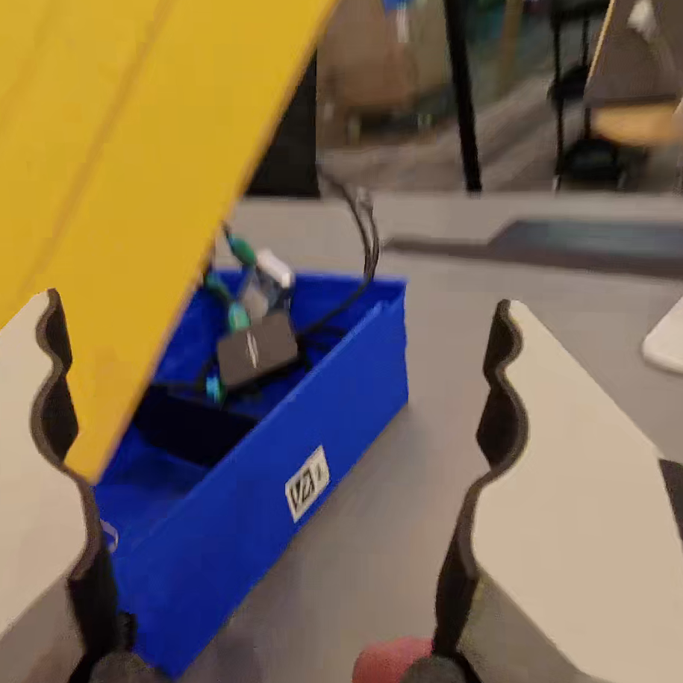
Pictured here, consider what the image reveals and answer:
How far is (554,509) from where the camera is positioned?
0.082m

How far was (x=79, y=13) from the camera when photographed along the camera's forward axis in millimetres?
172

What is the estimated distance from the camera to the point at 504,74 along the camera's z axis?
4344mm

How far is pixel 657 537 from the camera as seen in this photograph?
0.079 m

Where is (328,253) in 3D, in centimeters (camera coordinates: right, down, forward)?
(-2.3, -11.7, 80.3)

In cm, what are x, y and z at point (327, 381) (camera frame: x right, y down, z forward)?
(-1.1, 2.4, 37.4)

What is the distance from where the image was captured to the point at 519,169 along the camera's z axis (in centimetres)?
298.7

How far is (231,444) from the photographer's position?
1.358 feet

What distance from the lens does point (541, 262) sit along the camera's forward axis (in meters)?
0.639

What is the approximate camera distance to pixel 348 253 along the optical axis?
2.574 ft

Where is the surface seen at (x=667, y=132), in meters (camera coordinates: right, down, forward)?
(0.201, -0.131, 0.406)

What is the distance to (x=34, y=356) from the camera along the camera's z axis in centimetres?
10.1
